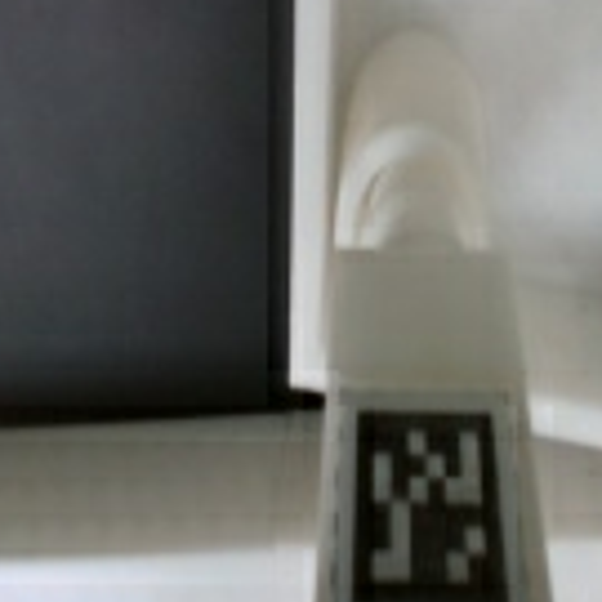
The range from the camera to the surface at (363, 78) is 6.2 inches.
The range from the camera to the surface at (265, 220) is 7.3 inches.
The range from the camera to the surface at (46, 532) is 7.9 inches.
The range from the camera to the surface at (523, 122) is 6.4 inches.
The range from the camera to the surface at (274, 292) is 7.6 inches.
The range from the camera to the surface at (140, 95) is 7.0 inches.
